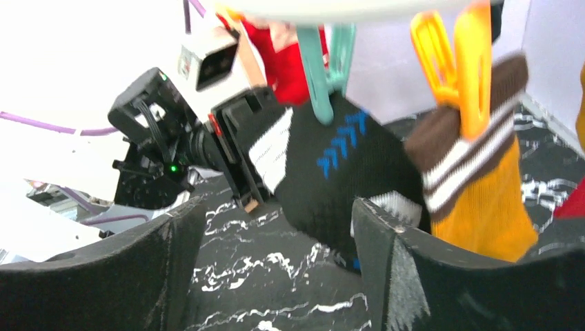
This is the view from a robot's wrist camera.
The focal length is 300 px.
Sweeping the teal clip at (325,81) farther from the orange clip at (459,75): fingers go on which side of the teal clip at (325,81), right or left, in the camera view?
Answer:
right
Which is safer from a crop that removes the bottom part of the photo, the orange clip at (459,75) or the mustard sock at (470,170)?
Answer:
the orange clip
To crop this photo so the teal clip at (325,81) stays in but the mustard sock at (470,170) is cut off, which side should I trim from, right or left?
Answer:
right
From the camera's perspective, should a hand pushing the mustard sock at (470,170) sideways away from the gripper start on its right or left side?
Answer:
left
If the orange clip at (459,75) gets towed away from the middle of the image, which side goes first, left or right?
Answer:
right
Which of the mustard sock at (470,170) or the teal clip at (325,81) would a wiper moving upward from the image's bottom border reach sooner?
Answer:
the mustard sock
